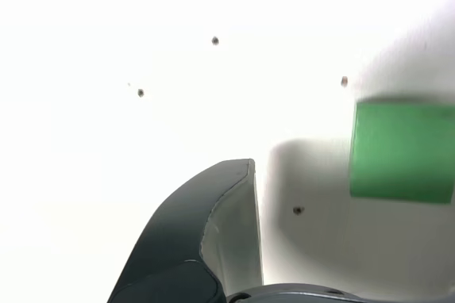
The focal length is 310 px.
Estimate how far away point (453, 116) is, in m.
0.136
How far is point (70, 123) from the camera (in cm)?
21.6
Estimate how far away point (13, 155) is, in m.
0.242
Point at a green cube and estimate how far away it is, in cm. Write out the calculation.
Pixel: (406, 144)
Edge pixels: (404, 199), (411, 104)
Span in the image = sqrt((411 - 404)**2 + (199 - 104)**2) = 95 px
Real span ~ 4.6 cm
Distance = focal length * real span / span in the image = 310 * 4.6 / 95 = 15.0 cm
